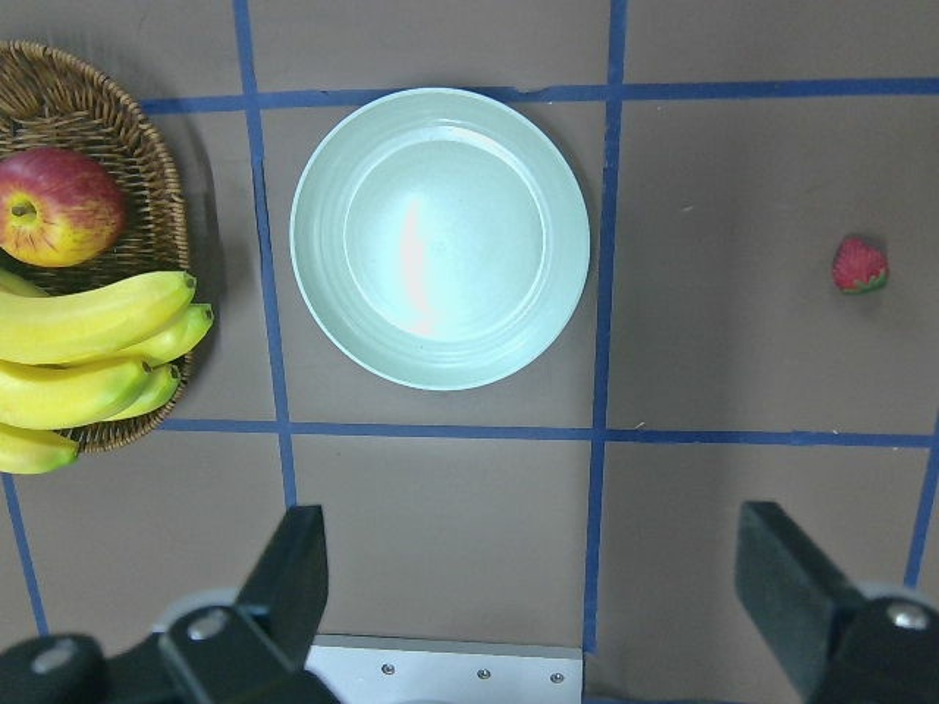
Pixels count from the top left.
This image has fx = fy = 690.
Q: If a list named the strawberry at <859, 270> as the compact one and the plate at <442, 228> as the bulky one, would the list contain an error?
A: No
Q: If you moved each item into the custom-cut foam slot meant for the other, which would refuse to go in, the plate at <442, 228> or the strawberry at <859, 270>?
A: The plate
